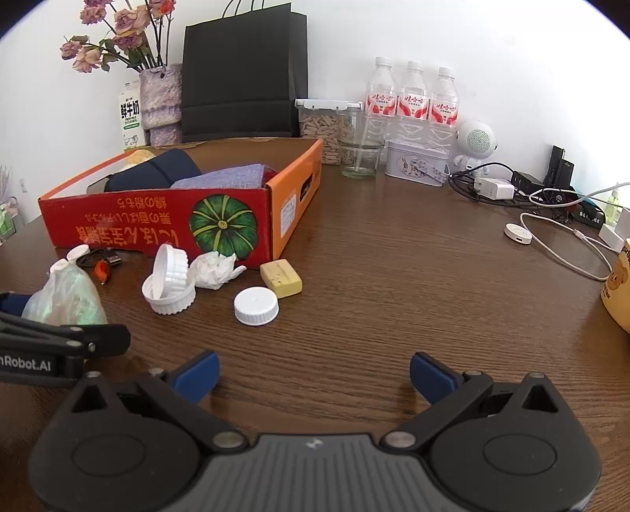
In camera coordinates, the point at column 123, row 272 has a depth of 23 centimetres.
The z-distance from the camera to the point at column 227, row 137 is 52 centimetres.
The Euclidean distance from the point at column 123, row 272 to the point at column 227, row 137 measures 41 centimetres.
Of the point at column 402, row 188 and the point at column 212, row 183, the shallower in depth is the point at column 212, row 183.
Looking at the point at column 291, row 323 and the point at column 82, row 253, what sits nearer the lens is the point at column 291, row 323.
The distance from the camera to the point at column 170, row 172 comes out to 29 centimetres.
